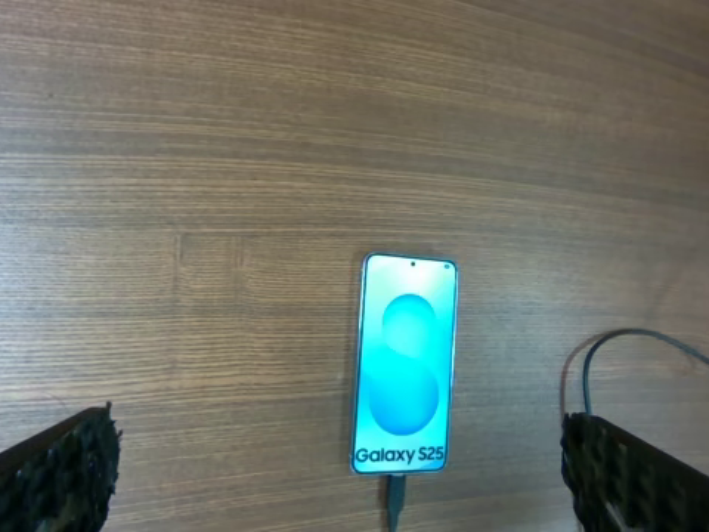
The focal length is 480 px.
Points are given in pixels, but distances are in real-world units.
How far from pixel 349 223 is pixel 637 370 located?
11.00 inches

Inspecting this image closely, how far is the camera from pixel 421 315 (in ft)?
1.088

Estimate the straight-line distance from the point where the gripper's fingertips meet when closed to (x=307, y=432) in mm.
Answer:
229

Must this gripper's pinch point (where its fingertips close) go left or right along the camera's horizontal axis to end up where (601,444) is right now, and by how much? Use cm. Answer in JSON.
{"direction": "right", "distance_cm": 4.7}

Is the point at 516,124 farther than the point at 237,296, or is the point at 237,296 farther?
the point at 516,124

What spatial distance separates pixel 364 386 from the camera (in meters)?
0.318

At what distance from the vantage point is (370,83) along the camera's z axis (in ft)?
1.112

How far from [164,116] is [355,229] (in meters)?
0.140

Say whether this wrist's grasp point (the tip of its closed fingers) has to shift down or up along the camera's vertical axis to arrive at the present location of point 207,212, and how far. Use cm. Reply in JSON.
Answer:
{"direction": "up", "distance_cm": 6.8}

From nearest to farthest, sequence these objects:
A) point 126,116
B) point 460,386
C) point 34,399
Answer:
1. point 34,399
2. point 126,116
3. point 460,386

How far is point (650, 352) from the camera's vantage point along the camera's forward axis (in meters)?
0.409

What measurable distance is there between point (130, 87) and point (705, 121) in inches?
19.39

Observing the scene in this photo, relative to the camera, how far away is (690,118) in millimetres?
442

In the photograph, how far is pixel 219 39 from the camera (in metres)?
0.306

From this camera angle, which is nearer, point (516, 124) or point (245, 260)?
point (245, 260)

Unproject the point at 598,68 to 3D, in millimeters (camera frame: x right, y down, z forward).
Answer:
(209, -169, 409)

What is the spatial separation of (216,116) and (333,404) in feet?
0.660

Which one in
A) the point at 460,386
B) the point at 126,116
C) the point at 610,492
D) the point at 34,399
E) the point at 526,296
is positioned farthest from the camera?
the point at 526,296

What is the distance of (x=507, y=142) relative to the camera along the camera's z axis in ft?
1.225

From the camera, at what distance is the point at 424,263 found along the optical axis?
334 millimetres

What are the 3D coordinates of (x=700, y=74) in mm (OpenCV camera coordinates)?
(326, -180, 450)

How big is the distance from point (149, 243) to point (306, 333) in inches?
4.39

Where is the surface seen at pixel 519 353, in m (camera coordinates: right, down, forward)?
(0.126, 0.067, 0.366)

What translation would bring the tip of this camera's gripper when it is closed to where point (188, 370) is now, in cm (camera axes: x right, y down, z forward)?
(-9.9, 2.9, 19.4)

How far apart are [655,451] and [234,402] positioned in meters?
0.259

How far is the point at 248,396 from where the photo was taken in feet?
0.983

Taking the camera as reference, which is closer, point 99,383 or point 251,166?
point 99,383
